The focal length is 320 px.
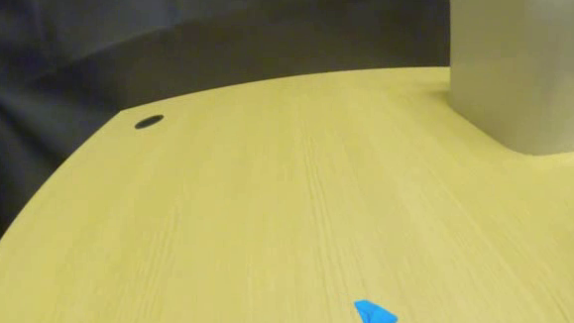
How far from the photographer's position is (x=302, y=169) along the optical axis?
318 millimetres

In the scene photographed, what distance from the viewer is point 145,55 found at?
0.67 m

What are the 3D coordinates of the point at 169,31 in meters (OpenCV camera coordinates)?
(-0.282, -0.339, 0.638)

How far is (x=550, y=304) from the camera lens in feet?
0.40

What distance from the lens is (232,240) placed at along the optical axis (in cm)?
23.7

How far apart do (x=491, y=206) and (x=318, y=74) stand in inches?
21.96

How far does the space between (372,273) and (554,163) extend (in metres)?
0.26

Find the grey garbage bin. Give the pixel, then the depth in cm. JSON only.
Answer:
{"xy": [535, 62], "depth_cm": 22.5}

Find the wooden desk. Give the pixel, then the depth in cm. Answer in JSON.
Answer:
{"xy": [220, 232], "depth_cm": 24.9}

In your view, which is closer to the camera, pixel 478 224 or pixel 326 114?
pixel 478 224

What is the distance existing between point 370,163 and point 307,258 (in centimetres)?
14.4

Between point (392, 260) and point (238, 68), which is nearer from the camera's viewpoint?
point (392, 260)

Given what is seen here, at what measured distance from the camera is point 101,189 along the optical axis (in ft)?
1.21

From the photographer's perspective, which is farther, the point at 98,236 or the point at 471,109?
the point at 471,109

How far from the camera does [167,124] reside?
21.49 inches

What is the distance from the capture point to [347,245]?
0.21 m

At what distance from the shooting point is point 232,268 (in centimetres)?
21.0

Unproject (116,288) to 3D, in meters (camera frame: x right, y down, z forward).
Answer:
(-0.140, 0.104, 0.206)

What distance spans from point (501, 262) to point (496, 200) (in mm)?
78
